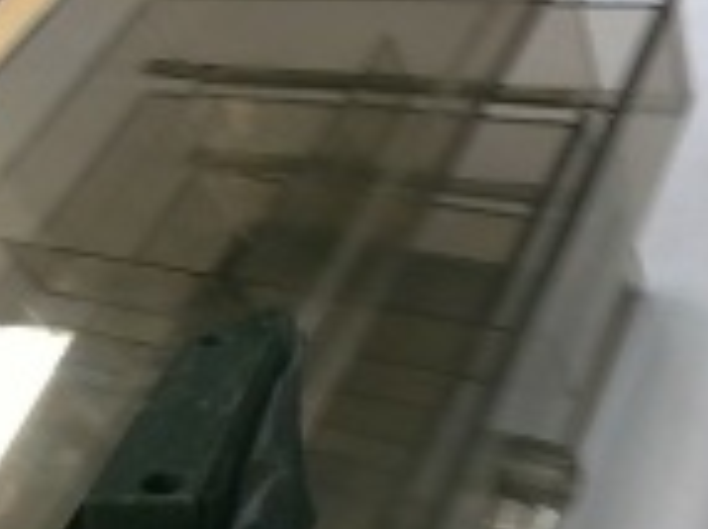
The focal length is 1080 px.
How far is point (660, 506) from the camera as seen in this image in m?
0.242

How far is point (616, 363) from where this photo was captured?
271mm

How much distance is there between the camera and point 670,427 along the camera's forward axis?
255 millimetres

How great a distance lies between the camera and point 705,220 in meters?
0.294

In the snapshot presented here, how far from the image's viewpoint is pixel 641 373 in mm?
267

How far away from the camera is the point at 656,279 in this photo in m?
0.285
